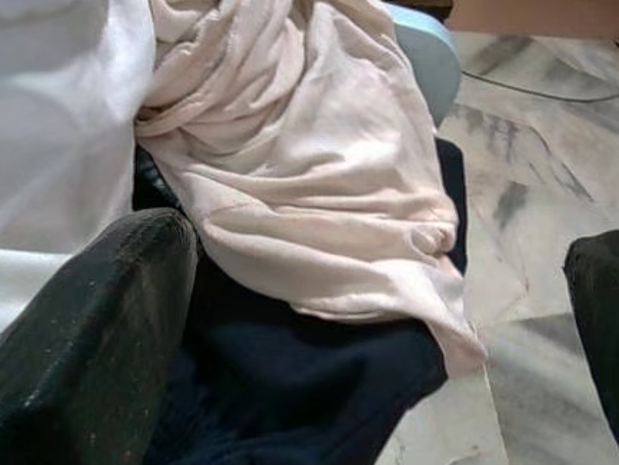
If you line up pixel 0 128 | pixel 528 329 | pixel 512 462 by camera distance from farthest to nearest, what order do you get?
pixel 528 329 > pixel 512 462 > pixel 0 128

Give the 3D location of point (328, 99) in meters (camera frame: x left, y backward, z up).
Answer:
(-0.009, -0.279, 0.064)

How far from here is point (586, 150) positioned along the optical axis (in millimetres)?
1360

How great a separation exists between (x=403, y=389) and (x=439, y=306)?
0.116 ft

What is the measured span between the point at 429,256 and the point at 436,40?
16.9 cm

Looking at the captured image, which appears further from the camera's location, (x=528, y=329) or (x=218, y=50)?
(x=528, y=329)

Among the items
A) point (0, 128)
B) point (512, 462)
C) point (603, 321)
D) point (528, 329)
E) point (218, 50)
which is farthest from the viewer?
point (528, 329)

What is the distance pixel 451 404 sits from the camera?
0.91m

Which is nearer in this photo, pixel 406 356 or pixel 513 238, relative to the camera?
pixel 406 356

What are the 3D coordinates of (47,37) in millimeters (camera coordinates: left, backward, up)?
(84, -191, 63)

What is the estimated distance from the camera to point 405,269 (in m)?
0.23

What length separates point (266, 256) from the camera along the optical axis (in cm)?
23.8

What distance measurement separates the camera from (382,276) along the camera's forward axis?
0.746ft

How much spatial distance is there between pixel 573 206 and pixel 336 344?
115.5 cm

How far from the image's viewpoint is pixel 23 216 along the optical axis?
0.701 feet

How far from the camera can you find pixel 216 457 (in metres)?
0.22

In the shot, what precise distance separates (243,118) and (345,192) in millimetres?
56

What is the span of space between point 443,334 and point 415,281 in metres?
0.03

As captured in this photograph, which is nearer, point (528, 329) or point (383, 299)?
point (383, 299)

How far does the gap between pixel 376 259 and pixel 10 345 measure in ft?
0.62

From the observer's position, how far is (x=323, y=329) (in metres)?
0.23

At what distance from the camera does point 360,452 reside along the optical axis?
0.20m

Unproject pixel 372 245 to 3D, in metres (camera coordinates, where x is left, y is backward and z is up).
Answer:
(-0.027, -0.246, -0.006)
